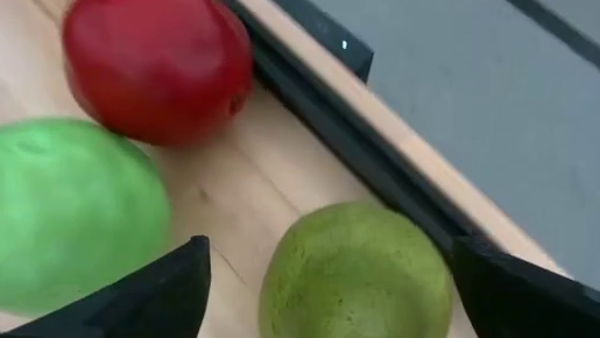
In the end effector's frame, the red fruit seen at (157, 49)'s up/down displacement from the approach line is 5 cm up.
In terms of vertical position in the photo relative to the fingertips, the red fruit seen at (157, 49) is further up.
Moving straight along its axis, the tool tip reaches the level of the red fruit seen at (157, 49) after 5 cm.
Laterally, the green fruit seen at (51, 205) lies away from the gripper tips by 9 cm to the left.
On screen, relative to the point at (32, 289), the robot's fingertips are higher.
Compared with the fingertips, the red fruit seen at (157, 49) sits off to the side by 6 cm to the left.
